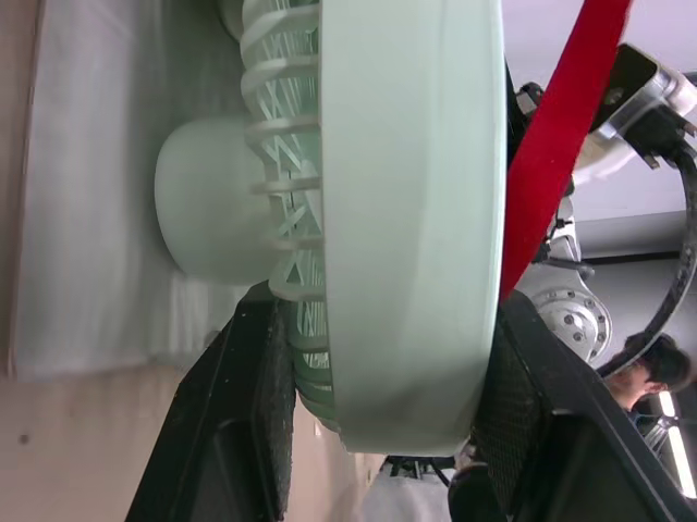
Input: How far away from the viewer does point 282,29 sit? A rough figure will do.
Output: About 7 centimetres from the camera.
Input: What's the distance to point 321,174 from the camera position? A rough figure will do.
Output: About 6 centimetres.
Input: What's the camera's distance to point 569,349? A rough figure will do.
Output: Its depth is about 6 centimetres.
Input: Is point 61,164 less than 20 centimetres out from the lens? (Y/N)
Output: Y
